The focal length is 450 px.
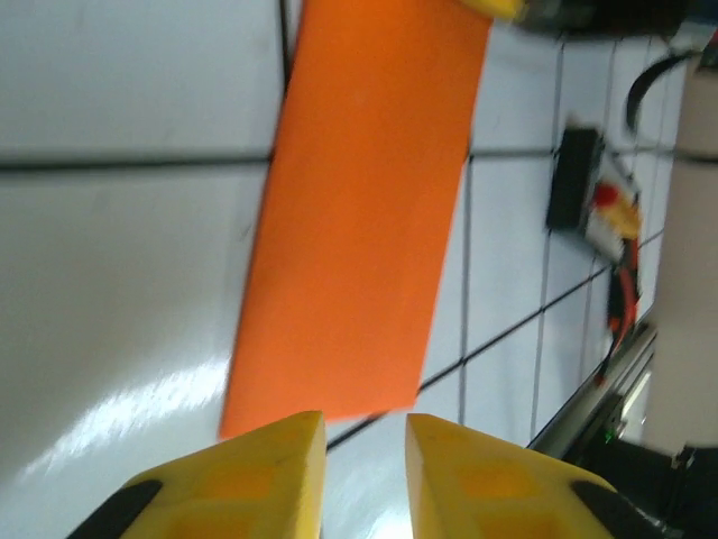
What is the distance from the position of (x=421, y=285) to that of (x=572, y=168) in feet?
0.494

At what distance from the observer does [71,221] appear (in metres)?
0.091

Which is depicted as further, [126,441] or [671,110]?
[671,110]

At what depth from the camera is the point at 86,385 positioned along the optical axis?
0.320 feet

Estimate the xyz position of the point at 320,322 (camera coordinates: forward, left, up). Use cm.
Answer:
(14.7, 1.2, -1.7)

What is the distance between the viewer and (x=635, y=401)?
0.604 m

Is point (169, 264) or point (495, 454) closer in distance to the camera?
point (495, 454)

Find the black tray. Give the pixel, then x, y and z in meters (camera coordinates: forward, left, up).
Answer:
(588, 195), at (0.270, -0.142, 0.047)

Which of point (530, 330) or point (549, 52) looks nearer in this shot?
point (549, 52)

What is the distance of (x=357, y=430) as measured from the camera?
17.0cm

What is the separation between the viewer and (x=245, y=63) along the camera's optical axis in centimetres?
11.3

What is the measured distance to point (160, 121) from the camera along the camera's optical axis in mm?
101

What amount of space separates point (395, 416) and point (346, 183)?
0.331 ft

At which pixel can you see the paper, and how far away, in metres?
[359,212], 0.152 metres

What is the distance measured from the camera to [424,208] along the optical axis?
17.9 centimetres

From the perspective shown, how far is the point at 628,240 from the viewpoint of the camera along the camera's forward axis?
0.370m

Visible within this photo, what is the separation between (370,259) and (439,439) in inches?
3.56

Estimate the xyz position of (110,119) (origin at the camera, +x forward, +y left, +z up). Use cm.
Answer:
(9.3, 5.2, 3.2)

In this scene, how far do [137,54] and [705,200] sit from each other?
0.695 m
